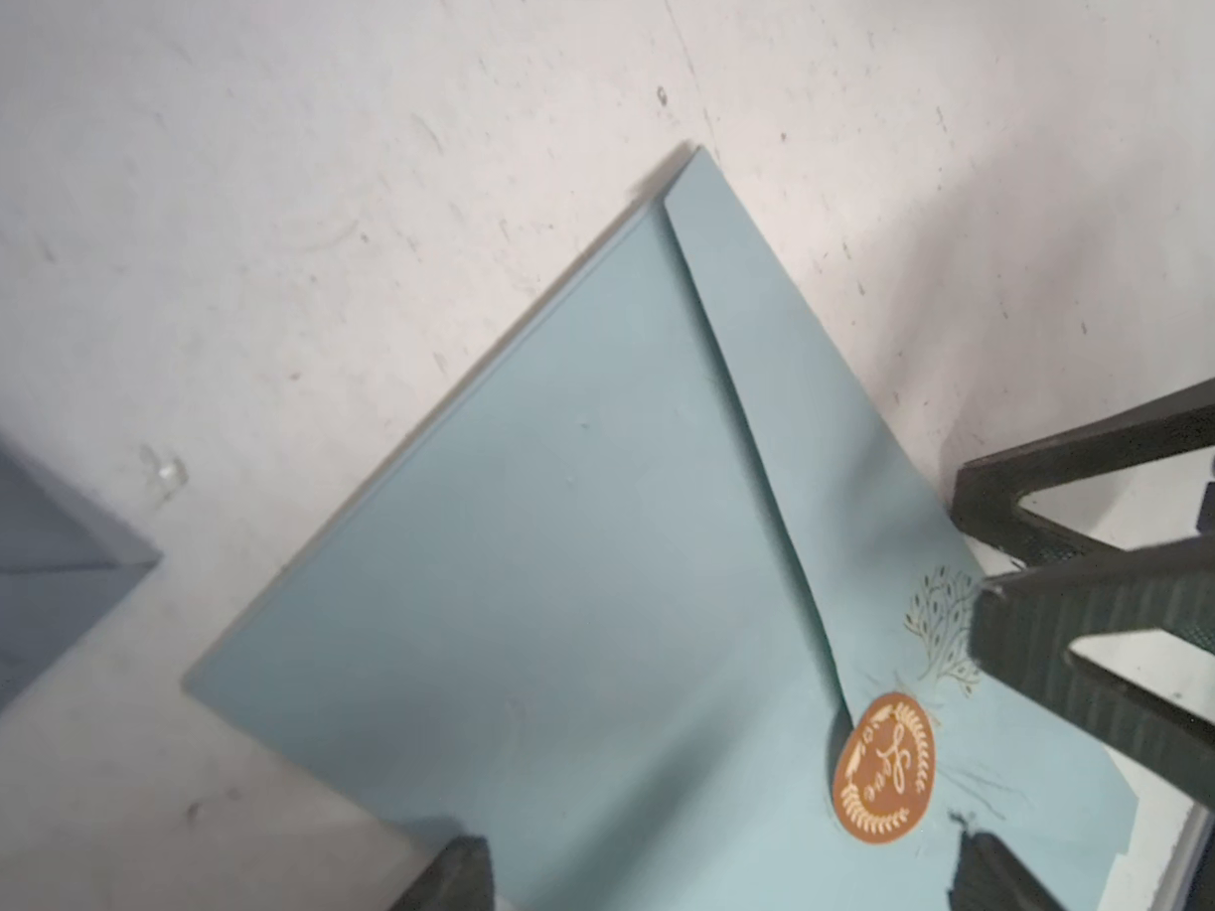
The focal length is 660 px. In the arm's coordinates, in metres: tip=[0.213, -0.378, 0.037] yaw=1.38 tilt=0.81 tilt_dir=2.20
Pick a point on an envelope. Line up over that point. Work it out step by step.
Envelope: pixel (575, 650)
Where the gripper would land: (613, 799)
Offset right in the image ≈ -0.008 m
Offset up in the image ≈ 0.024 m
Image right, in the arm's axes = (cos(yaw), sin(yaw)) = (cos(1.38), sin(1.38)) = (0.190, 0.982)
Image up, in the arm's axes = (-sin(yaw), cos(yaw)) = (-0.982, 0.190)
Move = offset right * image right + offset up * image up = -0.008 * (0.190, 0.982) + 0.024 * (-0.982, 0.190) = (-0.025, -0.003) m
Target = tip + move = (0.213, -0.378) + (-0.025, -0.003) = (0.188, -0.381) m
Distance to move = sqrt((-0.025)^2 + (-0.003)^2) = 0.025 m
Lined up already (within 0.02 m)? 0.025 >= 0.02, so no
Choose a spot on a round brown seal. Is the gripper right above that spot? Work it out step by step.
Round brown seal: pixel (886, 766)
Where the gripper would land: (613, 799)
Offset right in the image ≈ 0.066 m
Offset up in the image ≈ -0.006 m, after correcting for the viewing angle (in raw pixels, the point is above the landing spot)
Image right, in the arm's axes = (cos(yaw), sin(yaw)) = (cos(1.38), sin(1.38)) = (0.190, 0.982)
Image up, in the arm's axes = (-sin(yaw), cos(yaw)) = (-0.982, 0.190)
Move = offset right * image right + offset up * image up = 0.066 * (0.190, 0.982) + (-0.006) * (-0.982, 0.190) = (0.018, 0.064) m
Target = tip + move = (0.213, -0.378) + (0.018, 0.064) = (0.231, -0.314) m
Distance to move = sqrt(0.018^2 + 0.064^2) = 0.066 m
Lined up (within 0.02 m)? 0.066 >= 0.02, so no
